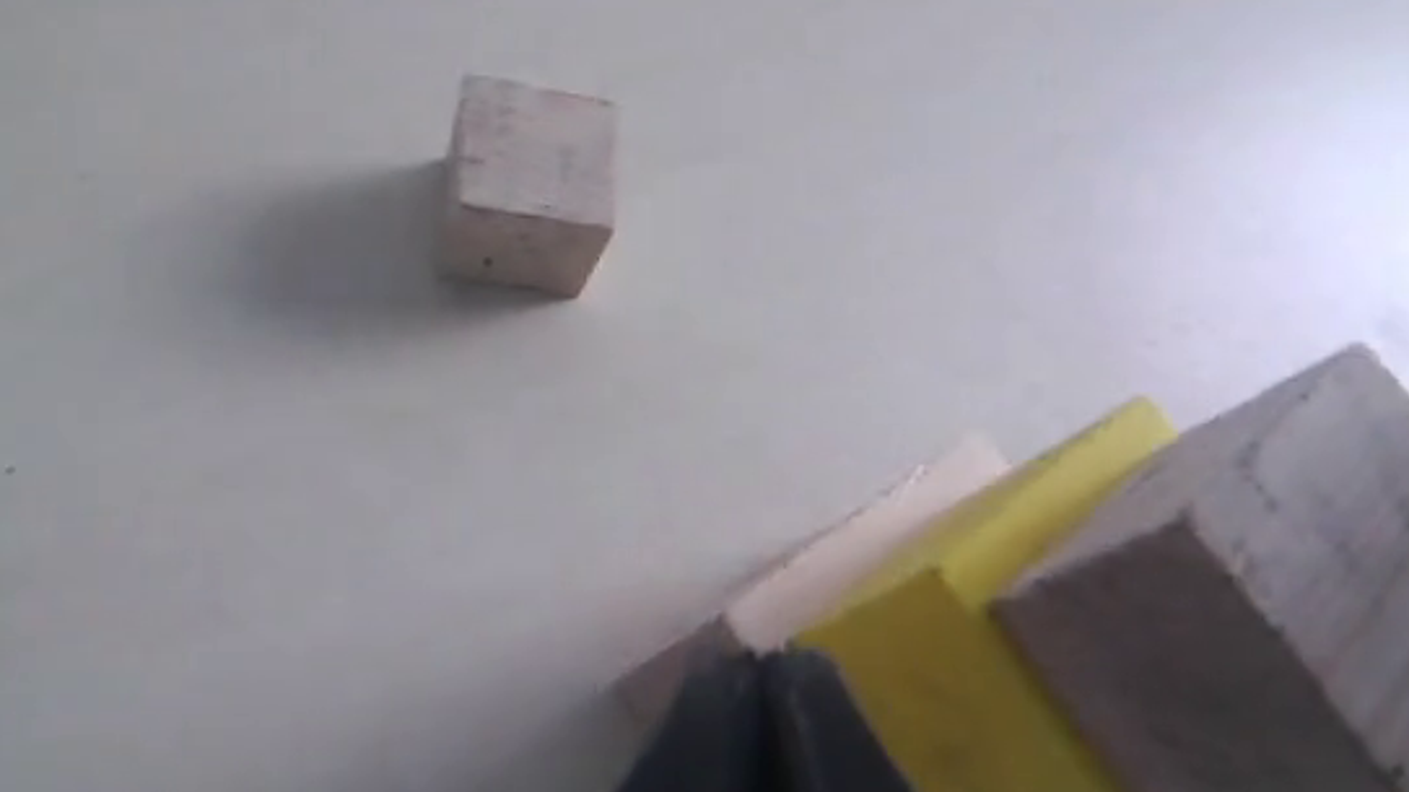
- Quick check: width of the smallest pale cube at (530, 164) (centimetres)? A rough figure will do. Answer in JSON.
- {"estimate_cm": 4}
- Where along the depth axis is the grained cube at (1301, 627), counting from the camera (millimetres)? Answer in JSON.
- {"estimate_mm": 165}
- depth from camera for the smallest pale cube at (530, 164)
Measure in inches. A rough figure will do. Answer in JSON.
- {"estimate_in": 13}
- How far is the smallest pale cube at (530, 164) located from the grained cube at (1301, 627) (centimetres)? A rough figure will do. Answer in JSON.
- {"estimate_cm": 22}
